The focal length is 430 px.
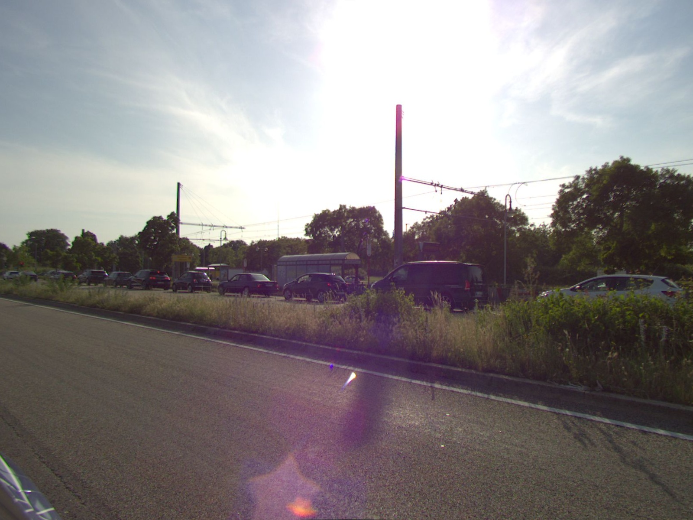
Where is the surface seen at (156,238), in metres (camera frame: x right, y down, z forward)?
(-18.42, -2.05, 42.20)

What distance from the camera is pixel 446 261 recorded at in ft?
121

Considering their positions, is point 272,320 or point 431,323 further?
point 272,320

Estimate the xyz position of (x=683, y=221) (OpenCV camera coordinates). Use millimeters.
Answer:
(20850, -2307, 26393)

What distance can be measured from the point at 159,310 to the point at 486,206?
30.8m

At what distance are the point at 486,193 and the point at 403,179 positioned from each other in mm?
14283

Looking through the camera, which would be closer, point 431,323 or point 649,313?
point 649,313

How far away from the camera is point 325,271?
30.6 m

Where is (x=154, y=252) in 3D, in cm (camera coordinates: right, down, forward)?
(-1916, -73, 4340)

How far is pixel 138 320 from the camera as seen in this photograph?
11691 millimetres

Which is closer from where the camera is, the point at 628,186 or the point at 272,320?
the point at 272,320

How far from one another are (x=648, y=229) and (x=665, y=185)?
10.2 ft

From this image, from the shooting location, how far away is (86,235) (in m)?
79.0

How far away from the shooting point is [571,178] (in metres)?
30.9

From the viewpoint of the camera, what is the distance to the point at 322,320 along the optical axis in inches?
331

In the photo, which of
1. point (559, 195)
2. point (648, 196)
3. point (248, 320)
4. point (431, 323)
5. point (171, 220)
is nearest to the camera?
point (431, 323)

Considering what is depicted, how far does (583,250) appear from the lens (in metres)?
31.1

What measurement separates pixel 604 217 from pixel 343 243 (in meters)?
27.0

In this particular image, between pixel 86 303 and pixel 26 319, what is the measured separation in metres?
2.00

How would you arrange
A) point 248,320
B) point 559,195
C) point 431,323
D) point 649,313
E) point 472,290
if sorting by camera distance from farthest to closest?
point 559,195, point 472,290, point 248,320, point 431,323, point 649,313

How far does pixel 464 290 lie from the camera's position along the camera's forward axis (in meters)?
15.8

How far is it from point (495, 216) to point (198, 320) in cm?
3116

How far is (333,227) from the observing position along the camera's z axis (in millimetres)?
50102
